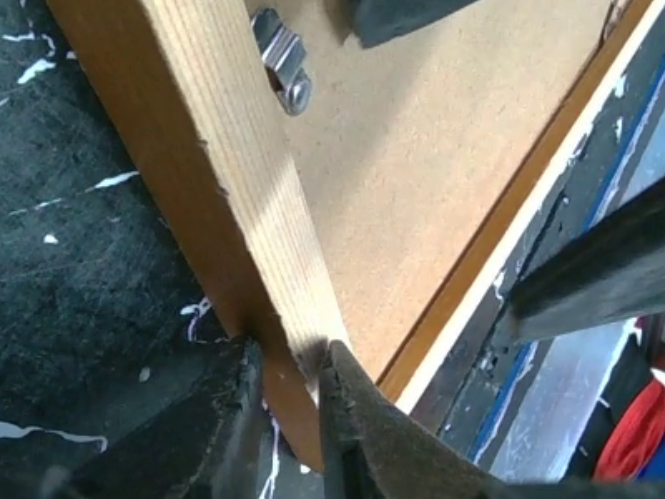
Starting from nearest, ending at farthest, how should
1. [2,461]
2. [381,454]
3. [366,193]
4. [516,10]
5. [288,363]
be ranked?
[381,454] → [2,461] → [288,363] → [366,193] → [516,10]

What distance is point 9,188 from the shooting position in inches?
3.75

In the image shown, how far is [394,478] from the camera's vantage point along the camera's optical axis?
76mm

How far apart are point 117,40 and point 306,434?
109mm

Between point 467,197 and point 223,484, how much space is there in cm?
15.0

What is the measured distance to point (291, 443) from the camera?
0.180 m

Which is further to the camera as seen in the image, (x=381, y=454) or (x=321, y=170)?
(x=321, y=170)

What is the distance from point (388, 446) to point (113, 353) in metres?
0.058

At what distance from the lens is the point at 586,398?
0.760 m

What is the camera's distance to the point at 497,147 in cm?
22.3

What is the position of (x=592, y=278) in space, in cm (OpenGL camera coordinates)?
(3.0, -0.3, -8.4)

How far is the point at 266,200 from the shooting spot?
0.112m

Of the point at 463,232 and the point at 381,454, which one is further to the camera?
the point at 463,232

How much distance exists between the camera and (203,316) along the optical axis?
143 millimetres

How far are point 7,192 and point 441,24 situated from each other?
11.0 cm

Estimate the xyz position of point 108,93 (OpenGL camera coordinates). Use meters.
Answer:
(-0.032, 0.022, -0.100)

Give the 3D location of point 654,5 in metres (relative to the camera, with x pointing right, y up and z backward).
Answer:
(0.128, 0.097, -0.293)

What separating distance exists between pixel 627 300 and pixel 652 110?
43.4 centimetres

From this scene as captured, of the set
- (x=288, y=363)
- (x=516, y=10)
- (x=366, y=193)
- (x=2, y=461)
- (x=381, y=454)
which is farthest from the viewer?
(x=516, y=10)

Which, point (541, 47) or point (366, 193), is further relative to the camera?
point (541, 47)

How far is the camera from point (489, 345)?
0.352m

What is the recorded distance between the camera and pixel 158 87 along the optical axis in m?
0.091

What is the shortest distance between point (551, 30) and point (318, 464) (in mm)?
149
